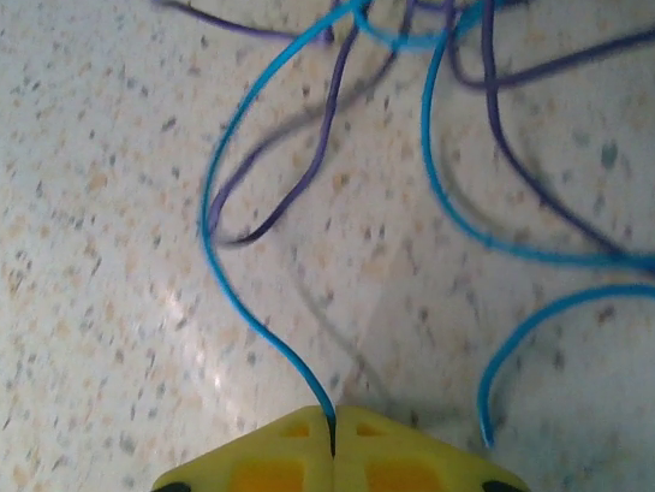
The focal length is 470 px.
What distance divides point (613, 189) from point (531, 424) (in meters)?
0.046

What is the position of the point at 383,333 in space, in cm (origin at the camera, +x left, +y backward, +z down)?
(-1.1, -9.5, 1.8)

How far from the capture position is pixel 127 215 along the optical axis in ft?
0.382

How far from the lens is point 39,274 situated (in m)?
0.122

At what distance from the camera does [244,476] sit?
0.071 metres

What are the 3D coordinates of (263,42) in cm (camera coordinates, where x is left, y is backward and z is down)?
(1.5, -11.2, -4.8)

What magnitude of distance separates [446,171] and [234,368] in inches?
2.43

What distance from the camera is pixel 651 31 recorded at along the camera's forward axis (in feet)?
0.292

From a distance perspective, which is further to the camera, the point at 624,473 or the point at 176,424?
the point at 176,424

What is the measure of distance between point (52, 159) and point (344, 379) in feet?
0.318

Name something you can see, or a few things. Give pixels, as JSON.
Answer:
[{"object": "blue strand", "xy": [216, 160]}]

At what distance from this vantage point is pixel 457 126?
3.81 inches

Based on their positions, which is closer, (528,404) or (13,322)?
(528,404)

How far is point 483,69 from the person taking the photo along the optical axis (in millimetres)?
97

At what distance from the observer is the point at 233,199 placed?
109 mm

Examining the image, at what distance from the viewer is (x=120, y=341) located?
0.112 m

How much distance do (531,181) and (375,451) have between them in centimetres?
5.8
